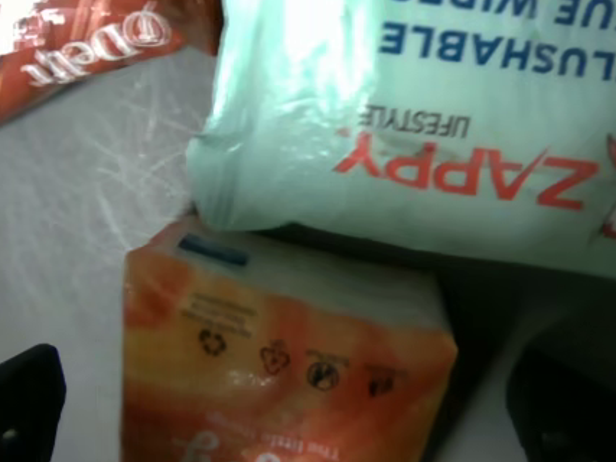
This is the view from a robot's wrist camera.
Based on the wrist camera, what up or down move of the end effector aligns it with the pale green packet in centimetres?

5.7 centimeters up

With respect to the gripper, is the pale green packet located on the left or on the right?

right

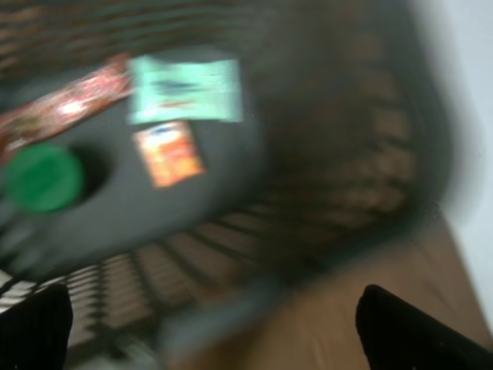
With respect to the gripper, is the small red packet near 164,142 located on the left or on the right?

left

